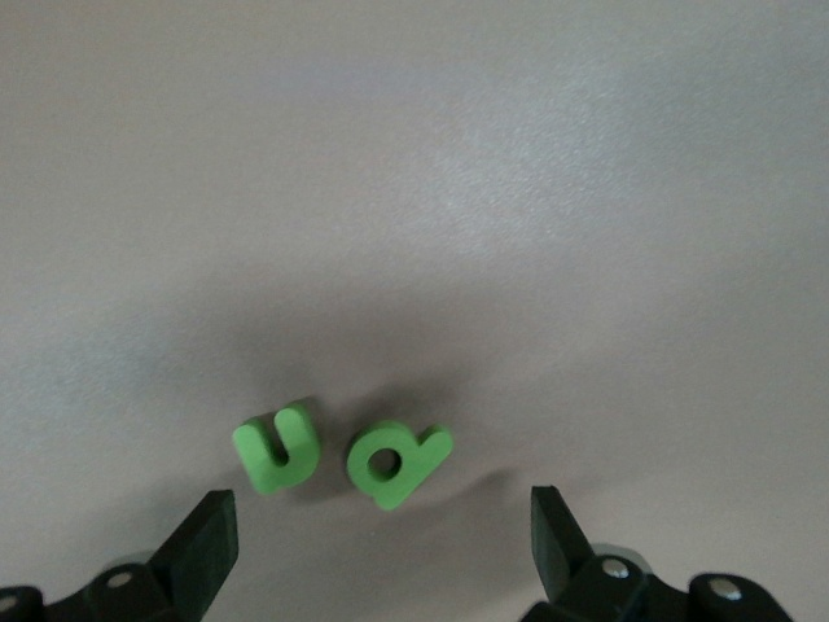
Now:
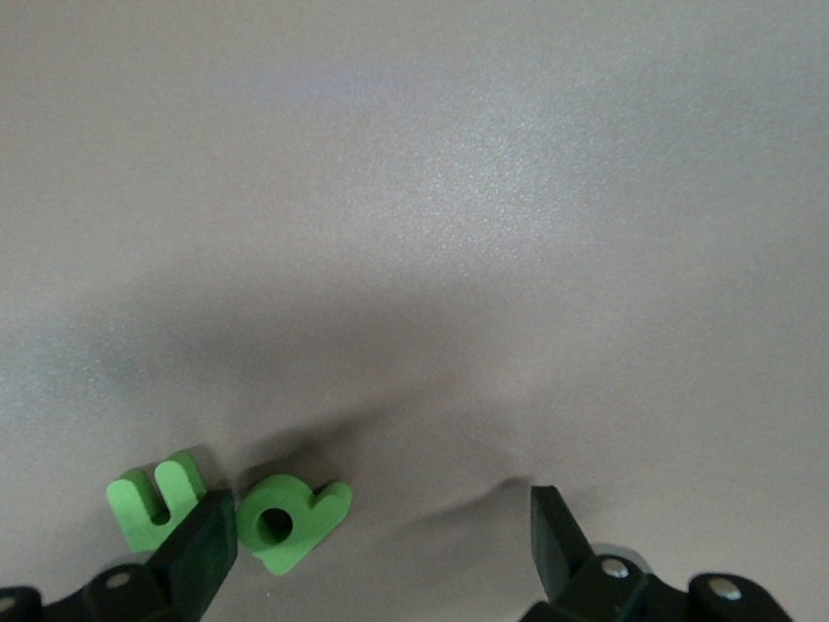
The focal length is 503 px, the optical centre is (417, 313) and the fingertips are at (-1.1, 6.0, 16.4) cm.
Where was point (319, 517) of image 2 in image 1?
[427, 454]
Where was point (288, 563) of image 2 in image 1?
[397, 497]
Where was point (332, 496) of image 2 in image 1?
[438, 434]
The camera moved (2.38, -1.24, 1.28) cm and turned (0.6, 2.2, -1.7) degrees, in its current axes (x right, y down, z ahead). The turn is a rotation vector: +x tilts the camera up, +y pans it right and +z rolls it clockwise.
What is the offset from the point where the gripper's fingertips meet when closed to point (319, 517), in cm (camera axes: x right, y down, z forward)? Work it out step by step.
Same point in image 1: (427, 454)
Lens distortion: small
Corrected for the turn = (427, 454) rotated by (-0.6, -2.2, 1.7) degrees = (403, 460)
Disparity in x = 403 - 319 = 84 px
Pixels from centre = 403 - 417 = -14 px
Depth = (focal length · move right - pixels from centre · move ahead) / disparity = (503 · 2.38 - (-14) · 1.28) / 84 = (1197.14 - (-17.92)) / 84 = 1215.06 / 84 = 14.5 cm
Right of the camera = (x - centre x) · depth / focal length = (319 - 417) · 14.5 / 503 = -2.8 cm
Down from the camera = (y - centre y) · depth / focal length = (517 - 313) · 14.5 / 503 = 5.9 cm
From the fingertips = (right, down, depth) - fingertips = (-2.8, 5.9, 14.5) - (-1.1, 6.0, 16.4) = (-1.7, -0.1, -1.9) cm
Between the fingers? yes
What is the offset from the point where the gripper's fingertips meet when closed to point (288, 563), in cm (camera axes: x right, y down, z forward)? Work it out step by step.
Same point in image 1: (397, 497)
Lens distortion: small
Corrected for the turn = (397, 497) rotated by (-0.6, -2.2, 1.7) degrees = (372, 502)
Disparity in x = 372 - 288 = 84 px
Pixels from centre = 372 - 417 = -45 px
Depth = (focal length · move right - pixels from centre · move ahead) / disparity = (503 · 2.38 - (-45) · 1.28) / 84 = (1197.14 - (-57.6)) / 84 = 1254.74 / 84 = 14.9 cm
Right of the camera = (x - centre x) · depth / focal length = (288 - 417) · 14.9 / 503 = -3.8 cm
Down from the camera = (y - centre y) · depth / focal length = (563 - 313) · 14.9 / 503 = 7.4 cm
From the fingertips = (right, down, depth) - fingertips = (-3.8, 7.4, 14.9) - (-1.1, 6.0, 16.4) = (-2.7, 1.4, -1.5) cm
Between the fingers? maybe
